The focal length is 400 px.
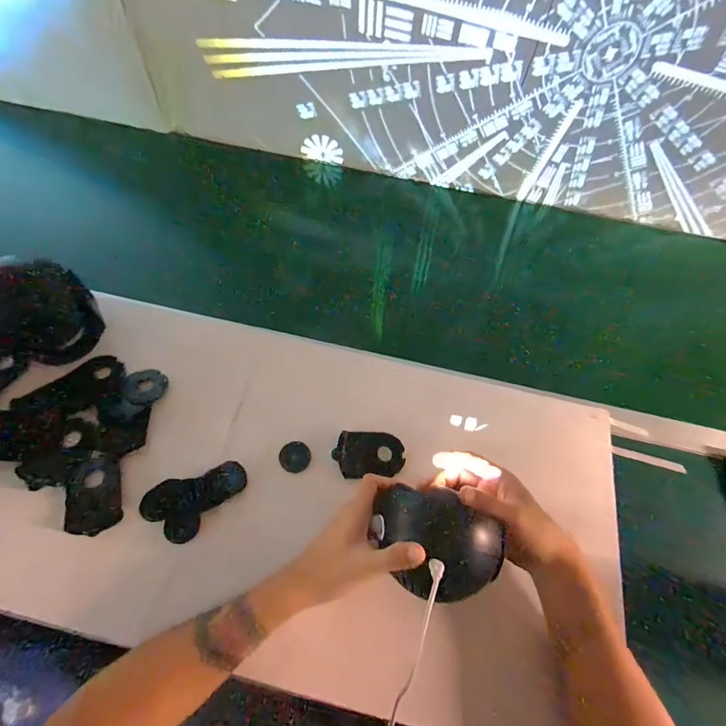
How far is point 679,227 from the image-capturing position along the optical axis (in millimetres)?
767

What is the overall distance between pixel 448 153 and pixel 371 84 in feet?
0.593

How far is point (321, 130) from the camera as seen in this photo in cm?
76.3

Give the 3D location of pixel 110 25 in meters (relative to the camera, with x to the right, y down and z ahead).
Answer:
(-0.430, -0.575, 0.676)

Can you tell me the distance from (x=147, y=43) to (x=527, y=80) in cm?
66.2

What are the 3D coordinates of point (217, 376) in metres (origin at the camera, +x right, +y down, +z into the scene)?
(-0.198, 0.019, 0.540)

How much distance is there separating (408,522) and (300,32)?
74.6 cm

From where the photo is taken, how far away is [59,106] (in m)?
0.692

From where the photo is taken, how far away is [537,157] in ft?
2.340

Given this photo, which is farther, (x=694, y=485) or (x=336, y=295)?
(x=336, y=295)

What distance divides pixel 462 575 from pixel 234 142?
0.882 metres

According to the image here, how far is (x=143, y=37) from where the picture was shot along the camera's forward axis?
703 millimetres

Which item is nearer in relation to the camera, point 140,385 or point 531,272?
point 140,385

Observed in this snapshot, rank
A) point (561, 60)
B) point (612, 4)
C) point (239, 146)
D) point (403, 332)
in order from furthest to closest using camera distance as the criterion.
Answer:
point (403, 332), point (239, 146), point (561, 60), point (612, 4)

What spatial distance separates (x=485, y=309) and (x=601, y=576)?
0.594 m

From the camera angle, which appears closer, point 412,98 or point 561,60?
point 561,60

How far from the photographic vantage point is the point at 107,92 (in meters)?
0.724

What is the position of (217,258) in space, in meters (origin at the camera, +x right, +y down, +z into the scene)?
(-0.336, -0.242, 0.918)

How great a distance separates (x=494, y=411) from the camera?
2.142ft

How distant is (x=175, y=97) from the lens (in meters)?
0.783

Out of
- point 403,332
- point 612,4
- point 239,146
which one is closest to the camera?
point 612,4

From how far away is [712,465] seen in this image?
1.775 feet

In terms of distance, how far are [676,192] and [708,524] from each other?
56.4cm
